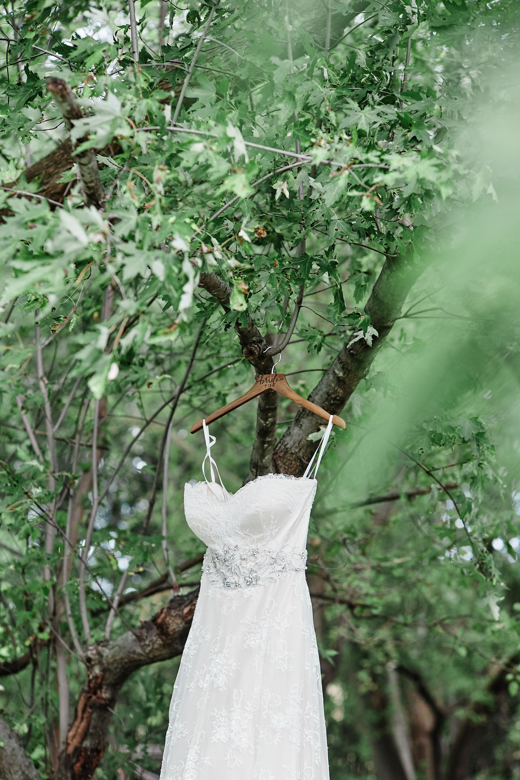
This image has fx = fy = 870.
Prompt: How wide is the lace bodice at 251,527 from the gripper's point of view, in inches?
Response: 12.6 in

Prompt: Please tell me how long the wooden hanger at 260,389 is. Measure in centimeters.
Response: 43.8 cm

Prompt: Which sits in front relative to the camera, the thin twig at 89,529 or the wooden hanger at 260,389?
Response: the wooden hanger

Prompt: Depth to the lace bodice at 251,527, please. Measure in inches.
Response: 98.7 in

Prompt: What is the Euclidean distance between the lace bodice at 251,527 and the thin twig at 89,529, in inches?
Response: 37.4 in

